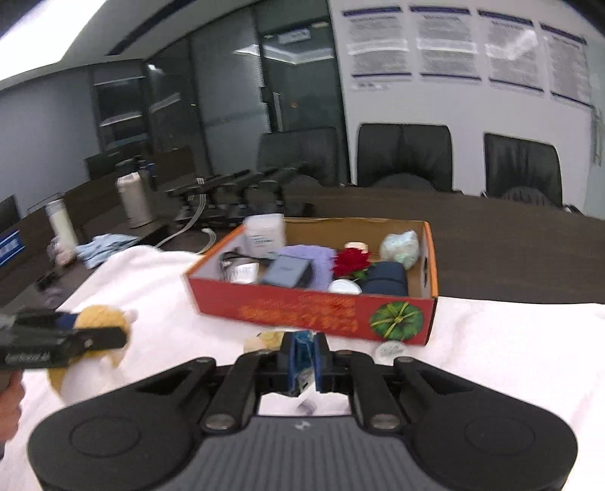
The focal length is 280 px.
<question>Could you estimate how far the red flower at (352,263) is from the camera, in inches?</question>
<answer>14.9</answer>
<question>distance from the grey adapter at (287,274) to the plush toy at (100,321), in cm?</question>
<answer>24.4</answer>
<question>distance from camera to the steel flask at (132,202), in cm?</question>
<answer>86.7</answer>
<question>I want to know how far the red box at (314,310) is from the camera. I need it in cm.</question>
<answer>31.2</answer>
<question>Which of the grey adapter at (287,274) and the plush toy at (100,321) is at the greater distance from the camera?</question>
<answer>grey adapter</answer>
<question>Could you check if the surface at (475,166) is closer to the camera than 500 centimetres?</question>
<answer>yes</answer>
